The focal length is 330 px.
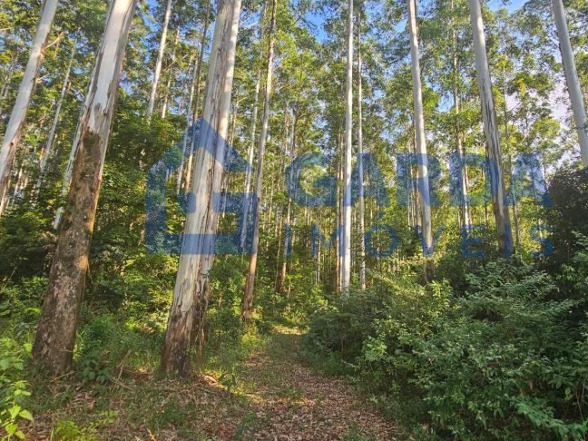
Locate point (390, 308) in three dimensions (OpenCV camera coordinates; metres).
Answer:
(2.13, 1.81, 6.95)

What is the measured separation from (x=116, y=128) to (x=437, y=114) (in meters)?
15.8

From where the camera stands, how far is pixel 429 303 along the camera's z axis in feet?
20.7

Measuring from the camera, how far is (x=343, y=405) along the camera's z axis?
5.80m

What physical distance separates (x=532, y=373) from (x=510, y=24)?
21.6 meters

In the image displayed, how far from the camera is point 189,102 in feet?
67.9

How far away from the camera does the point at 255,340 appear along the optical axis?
10383 mm

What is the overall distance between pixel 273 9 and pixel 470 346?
528 inches

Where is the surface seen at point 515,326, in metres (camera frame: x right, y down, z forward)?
(3.09, 1.44, 4.24)

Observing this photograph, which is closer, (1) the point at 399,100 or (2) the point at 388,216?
(1) the point at 399,100

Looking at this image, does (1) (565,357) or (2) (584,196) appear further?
(2) (584,196)

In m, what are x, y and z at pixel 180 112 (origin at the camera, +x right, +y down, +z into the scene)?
(-6.86, -7.06, 21.80)

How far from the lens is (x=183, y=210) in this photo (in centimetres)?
1268

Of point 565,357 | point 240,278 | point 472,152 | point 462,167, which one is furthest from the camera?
point 472,152

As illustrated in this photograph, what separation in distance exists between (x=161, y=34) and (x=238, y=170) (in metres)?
10.3

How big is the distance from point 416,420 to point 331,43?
18.3m

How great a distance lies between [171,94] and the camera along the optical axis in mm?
22557

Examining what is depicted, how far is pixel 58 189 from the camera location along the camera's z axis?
32.4ft

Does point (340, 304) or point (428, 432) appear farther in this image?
point (340, 304)

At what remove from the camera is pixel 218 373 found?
6.59 meters

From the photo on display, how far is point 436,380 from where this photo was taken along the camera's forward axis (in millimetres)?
4707

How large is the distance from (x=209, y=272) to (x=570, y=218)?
7210mm

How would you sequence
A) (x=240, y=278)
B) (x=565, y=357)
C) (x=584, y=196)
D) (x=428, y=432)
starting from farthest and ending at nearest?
(x=240, y=278)
(x=584, y=196)
(x=428, y=432)
(x=565, y=357)
